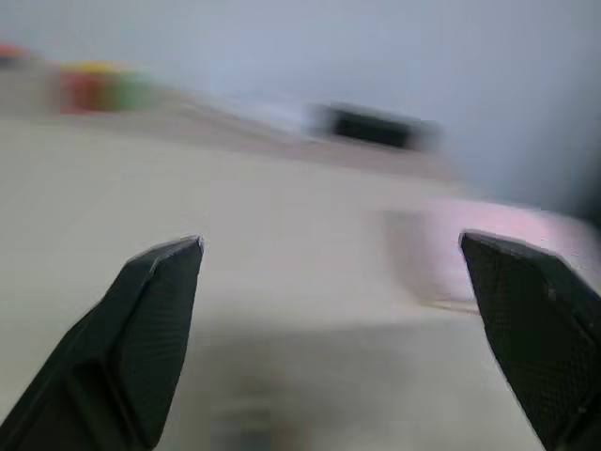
The vector from the surface at 128,401 to the surface at 554,156 has a length of 100.5 cm.
The estimated depth of the surface at 515,317 from the camera is 7.6 cm.
The surface at 488,276 sits 8.7 cm from the camera.
The surface at 488,276 lies at a distance from the surface at 531,132 of about 88.8 cm.
